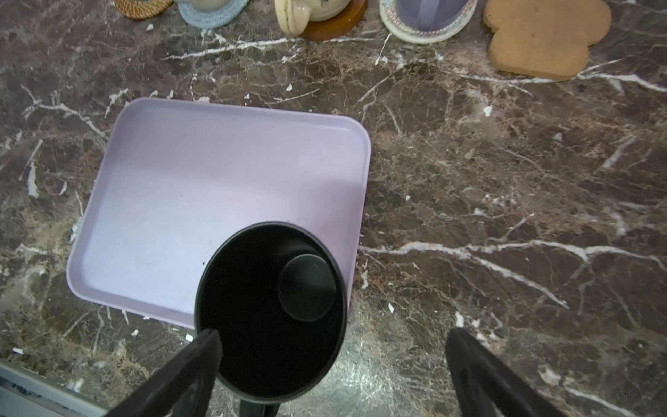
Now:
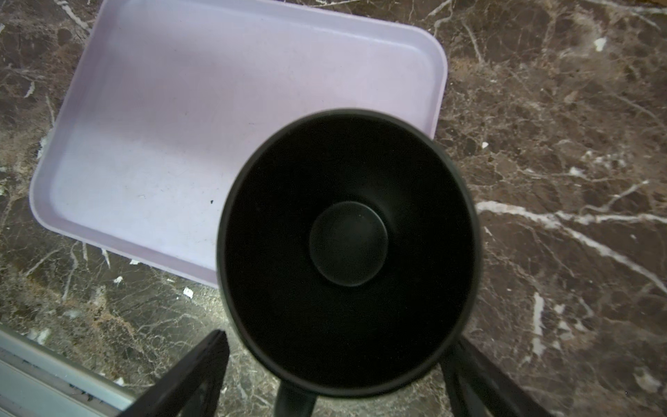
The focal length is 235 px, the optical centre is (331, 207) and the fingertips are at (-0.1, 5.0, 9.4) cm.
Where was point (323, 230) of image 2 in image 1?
[287, 278]
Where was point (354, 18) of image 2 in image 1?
[299, 113]
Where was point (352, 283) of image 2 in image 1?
[312, 319]
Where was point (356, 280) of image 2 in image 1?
[315, 316]
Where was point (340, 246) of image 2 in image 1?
[301, 290]
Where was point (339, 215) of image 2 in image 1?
[298, 266]
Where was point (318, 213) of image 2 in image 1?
[281, 267]
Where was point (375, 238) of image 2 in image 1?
[326, 280]
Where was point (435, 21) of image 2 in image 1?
[363, 105]
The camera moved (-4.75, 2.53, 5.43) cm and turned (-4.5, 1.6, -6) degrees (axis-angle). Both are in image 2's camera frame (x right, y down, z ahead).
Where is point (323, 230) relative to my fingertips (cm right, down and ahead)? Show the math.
Match in image 1: (287, 278)
Lens distortion: small
Corrected for the turn = (287, 278) rotated by (4.5, -1.6, 6) degrees = (275, 253)
Disparity in x = 275 - 323 = -48 px
Pixels from centre = 275 - 331 = -56 px
Depth = (focal length * move right - pixels from centre * move ahead) / disparity = (235 * (-4.75) - (-56) * 5.43) / (-48) = (-1116.25 - (-304.08)) / (-48) = -812.17 / (-48) = 16.9 cm
Right of the camera ≈ -0.5 cm
Down from the camera ≈ 1.5 cm
Offset = (right, down, depth) - fingertips = (-0.5, 1.5, 16.9) - (-0.1, 5.0, 9.4) = (-0.4, -3.5, 7.5) cm
Is that point where the fingertips would close? no
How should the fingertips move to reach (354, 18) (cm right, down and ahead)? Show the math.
Match in image 1: (299, 113)
Lens distortion: small
Corrected for the turn = (299, 113) rotated by (4.5, -1.6, 6) degrees = (302, 87)
Disparity in y = 87 - 18 = 69 px
Pixels from centre = 87 - 207 = -120 px
Depth = (focal length * move down - pixels from centre * move ahead) / disparity = (235 * 2.53 - (-120) * 5.43) / 69 = (594.55 - (-651.6)) / 69 = 1246.15 / 69 = 18.1 cm
Right of the camera ≈ 1.8 cm
Down from the camera ≈ -13.7 cm
Offset = (right, down, depth) - fingertips = (1.8, -13.7, 18.1) - (-0.1, 5.0, 9.4) = (1.9, -18.7, 8.7) cm
Is that point where the fingertips would close? no
